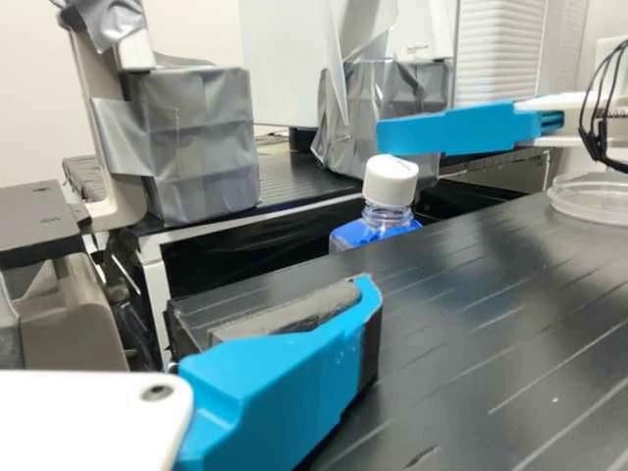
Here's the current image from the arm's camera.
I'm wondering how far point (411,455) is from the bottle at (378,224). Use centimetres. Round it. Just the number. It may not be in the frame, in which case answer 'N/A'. 20
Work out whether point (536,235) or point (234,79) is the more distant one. point (234,79)
